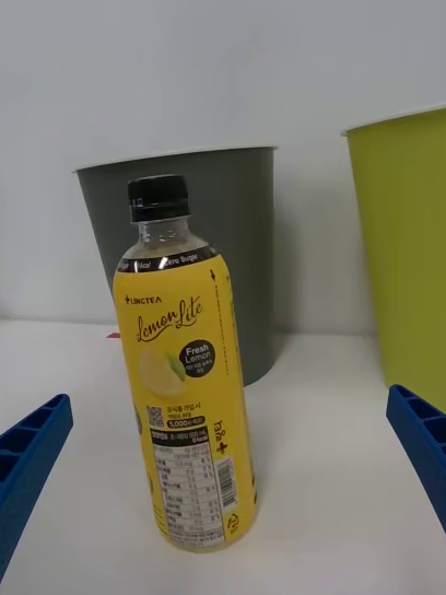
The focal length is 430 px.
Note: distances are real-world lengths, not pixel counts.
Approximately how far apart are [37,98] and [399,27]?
0.483m

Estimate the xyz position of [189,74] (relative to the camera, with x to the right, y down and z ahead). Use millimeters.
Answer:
(-40, -268, 502)

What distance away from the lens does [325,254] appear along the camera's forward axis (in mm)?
514

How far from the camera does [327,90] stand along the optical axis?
44.9 centimetres

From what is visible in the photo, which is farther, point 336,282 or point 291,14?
point 336,282

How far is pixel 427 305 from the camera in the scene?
1.034 ft

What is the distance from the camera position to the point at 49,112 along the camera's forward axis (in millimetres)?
603

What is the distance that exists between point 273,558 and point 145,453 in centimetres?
9.1

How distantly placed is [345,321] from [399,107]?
0.817 ft

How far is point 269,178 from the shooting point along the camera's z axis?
16.21 inches

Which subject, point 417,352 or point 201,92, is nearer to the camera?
point 417,352

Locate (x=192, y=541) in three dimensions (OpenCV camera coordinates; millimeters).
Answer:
(-17, 136, 244)

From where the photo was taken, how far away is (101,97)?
56.1 cm

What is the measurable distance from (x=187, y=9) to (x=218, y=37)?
0.050 meters

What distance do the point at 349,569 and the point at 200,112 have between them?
47.6 centimetres

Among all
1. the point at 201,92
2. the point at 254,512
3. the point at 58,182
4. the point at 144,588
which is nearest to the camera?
the point at 144,588

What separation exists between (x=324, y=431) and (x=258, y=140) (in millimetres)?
332

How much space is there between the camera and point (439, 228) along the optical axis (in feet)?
0.941

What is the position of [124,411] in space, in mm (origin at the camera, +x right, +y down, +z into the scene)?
(-95, 109, 418)

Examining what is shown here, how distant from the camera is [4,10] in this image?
57.0 cm

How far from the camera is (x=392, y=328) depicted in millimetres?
354

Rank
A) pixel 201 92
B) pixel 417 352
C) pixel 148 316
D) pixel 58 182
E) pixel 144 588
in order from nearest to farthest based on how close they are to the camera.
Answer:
pixel 148 316, pixel 144 588, pixel 417 352, pixel 201 92, pixel 58 182

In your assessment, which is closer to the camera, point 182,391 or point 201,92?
point 182,391
